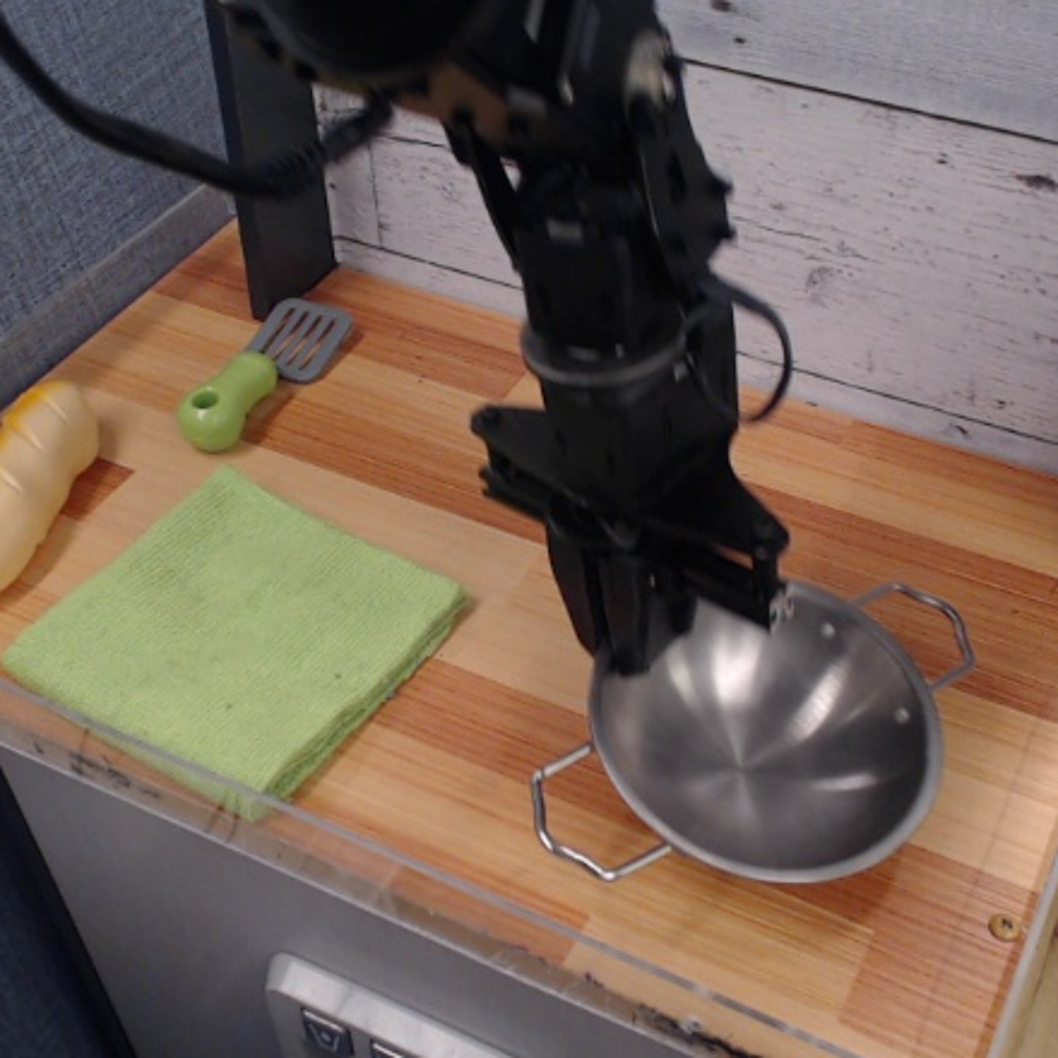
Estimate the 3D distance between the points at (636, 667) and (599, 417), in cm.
8.7
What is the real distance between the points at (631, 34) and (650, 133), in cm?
2.0
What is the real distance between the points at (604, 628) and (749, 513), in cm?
7.6
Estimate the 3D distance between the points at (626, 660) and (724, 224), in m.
0.126
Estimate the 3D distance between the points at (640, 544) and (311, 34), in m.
0.178
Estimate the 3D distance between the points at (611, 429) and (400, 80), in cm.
13.0
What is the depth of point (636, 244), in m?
0.324
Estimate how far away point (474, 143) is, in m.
0.316
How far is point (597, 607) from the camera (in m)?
0.415
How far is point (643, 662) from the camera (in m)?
0.408
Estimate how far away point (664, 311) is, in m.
0.350
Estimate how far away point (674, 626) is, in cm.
41.9
